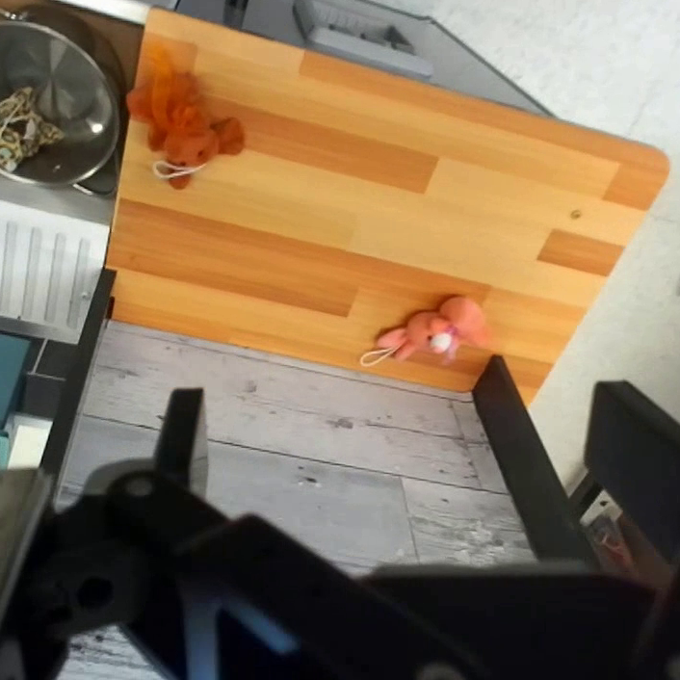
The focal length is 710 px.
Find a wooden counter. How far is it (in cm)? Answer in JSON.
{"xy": [343, 208], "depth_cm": 52.2}
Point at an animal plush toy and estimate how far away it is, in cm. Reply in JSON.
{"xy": [188, 131], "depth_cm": 44.9}
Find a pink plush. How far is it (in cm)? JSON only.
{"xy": [437, 328], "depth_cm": 55.6}
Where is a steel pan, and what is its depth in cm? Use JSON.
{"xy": [72, 88], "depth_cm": 54.3}
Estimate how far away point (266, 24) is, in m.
0.525
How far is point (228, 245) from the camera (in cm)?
53.7
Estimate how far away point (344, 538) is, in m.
0.449
